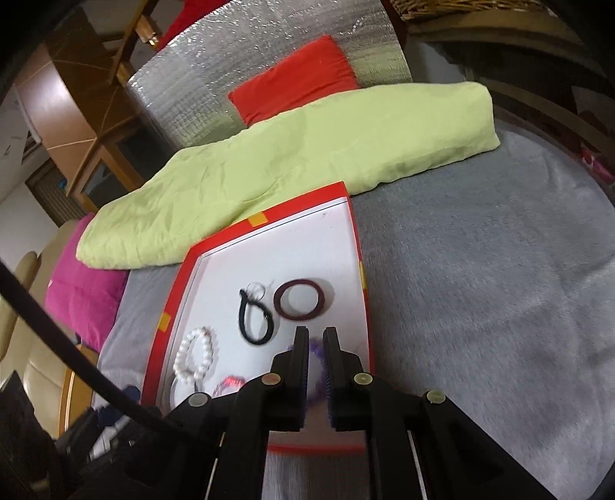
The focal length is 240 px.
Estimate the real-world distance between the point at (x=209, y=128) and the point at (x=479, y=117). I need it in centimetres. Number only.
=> 90.8
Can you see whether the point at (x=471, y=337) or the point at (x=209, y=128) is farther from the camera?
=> point at (x=209, y=128)
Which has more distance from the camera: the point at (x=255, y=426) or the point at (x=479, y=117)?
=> point at (x=479, y=117)
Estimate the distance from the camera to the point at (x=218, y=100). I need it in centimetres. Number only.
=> 65.5
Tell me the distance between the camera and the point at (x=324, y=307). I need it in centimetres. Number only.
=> 20.6
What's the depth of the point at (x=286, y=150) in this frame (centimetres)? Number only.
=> 31.8
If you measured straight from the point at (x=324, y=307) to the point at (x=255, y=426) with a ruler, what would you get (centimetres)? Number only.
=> 15.4
